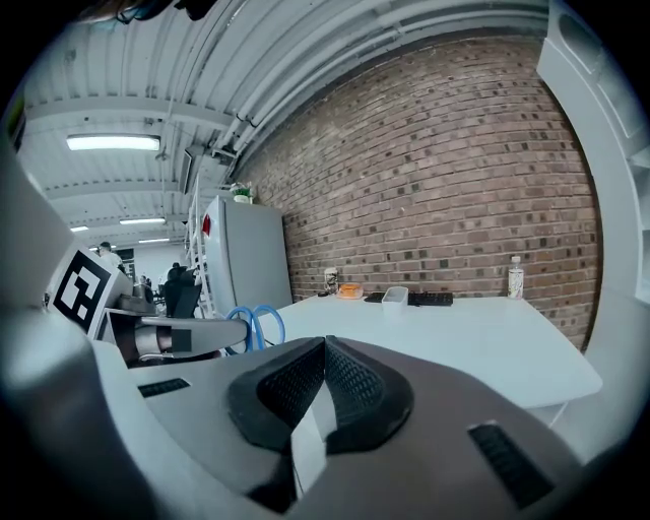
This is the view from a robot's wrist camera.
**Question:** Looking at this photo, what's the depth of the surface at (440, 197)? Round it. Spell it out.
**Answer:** sixty-two centimetres

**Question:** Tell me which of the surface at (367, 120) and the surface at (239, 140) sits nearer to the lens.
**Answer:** the surface at (367, 120)

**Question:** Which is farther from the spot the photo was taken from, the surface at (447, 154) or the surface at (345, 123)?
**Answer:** the surface at (345, 123)

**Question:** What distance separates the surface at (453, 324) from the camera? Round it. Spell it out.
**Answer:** forty-one centimetres

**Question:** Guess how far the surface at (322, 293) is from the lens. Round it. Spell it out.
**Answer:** one hundred five centimetres

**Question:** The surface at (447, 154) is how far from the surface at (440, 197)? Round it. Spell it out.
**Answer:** twenty-three centimetres

